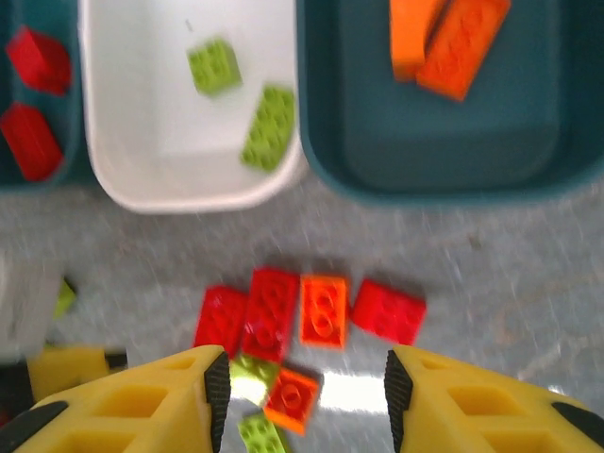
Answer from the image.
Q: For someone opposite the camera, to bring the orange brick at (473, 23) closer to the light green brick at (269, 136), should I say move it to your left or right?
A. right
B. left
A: A. right
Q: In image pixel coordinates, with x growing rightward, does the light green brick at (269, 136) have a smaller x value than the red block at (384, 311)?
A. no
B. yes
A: B. yes
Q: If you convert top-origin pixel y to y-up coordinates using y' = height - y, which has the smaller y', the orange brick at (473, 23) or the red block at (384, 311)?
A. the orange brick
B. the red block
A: B. the red block
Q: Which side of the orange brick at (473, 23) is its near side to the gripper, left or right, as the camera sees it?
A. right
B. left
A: B. left
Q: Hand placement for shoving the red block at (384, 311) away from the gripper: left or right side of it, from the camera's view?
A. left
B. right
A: A. left
